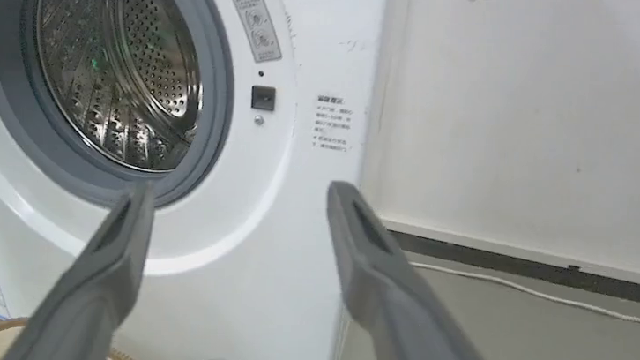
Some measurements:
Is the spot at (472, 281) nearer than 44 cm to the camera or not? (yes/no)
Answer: no
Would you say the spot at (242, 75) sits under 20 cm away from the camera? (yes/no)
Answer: no
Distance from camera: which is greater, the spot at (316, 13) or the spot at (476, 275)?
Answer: The spot at (476, 275), by depth.
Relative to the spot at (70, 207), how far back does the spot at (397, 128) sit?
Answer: My estimate is 39.8 cm.
